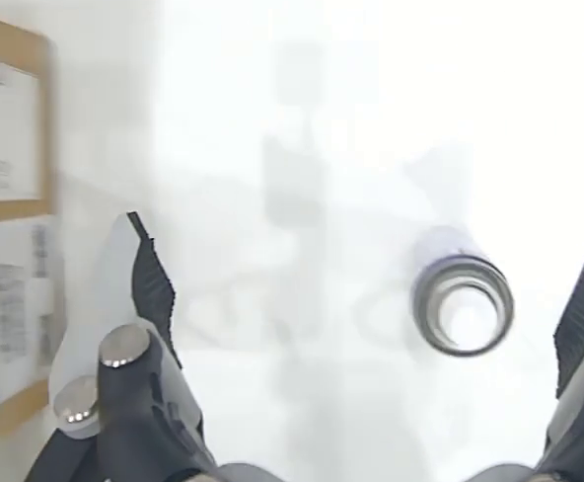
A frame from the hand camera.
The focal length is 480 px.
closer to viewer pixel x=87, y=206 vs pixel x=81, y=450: pixel x=81, y=450
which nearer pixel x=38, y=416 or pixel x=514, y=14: pixel x=514, y=14
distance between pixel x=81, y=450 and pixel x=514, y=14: 268 millimetres
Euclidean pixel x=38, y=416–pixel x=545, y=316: 329 millimetres
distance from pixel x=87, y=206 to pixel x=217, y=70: 117 millimetres
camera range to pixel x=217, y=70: 288 millimetres
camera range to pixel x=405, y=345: 292 millimetres
